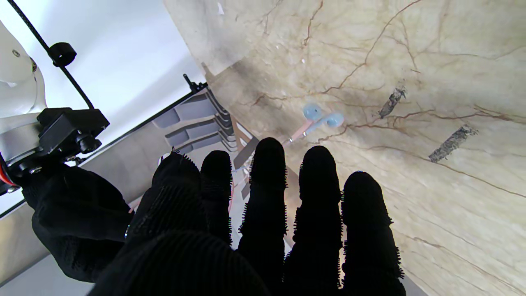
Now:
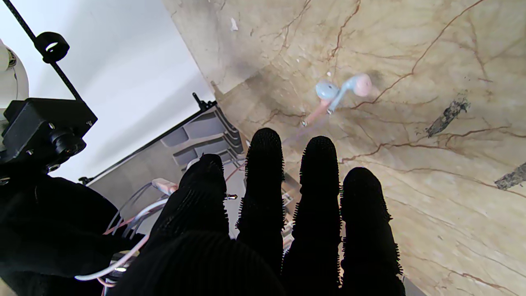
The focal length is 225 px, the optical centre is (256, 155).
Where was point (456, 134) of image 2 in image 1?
[400, 116]
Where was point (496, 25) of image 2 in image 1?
[420, 27]
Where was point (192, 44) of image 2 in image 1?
[182, 25]
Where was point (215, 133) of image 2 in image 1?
[207, 115]
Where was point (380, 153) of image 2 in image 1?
[347, 133]
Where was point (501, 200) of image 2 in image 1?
[435, 171]
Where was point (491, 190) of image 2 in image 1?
[427, 163]
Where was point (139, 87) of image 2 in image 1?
[129, 67]
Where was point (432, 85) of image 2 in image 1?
[380, 74]
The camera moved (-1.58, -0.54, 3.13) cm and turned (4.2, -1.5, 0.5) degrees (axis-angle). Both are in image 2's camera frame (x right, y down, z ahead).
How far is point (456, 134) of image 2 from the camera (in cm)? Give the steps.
Match in image 1: (400, 116)
Lens distortion: small
With the camera's turn undone = (400, 116) rotated by (-4.2, 1.5, -0.5) degrees = (407, 131)
Disparity in x = 407 − 456 = -49 px
Pixels from centre = 407 − 256 = 151 px
Depth = (focal length × move right − pixels from centre × move ahead) ÷ disparity = (225 × (-1.58) − 151 × 3.13) ÷ (-49) = (-355.5 − 472.63) ÷ (-49) = -828.13 ÷ (-49) = 16.9 cm
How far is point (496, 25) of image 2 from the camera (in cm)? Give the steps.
Match in image 1: (420, 27)
Lens distortion: too large to triangulate
Estimated depth ≈ 11.0 cm
